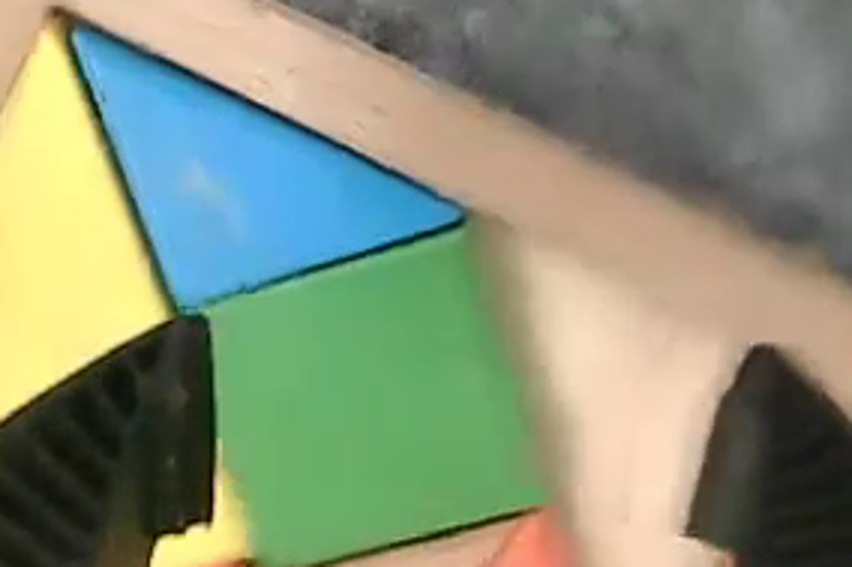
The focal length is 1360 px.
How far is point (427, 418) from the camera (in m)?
0.162
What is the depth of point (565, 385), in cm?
16.7
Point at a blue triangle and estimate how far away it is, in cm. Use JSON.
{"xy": [250, 202], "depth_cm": 15.8}
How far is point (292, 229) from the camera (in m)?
0.158
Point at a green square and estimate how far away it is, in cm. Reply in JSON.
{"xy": [364, 376], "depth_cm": 16.1}
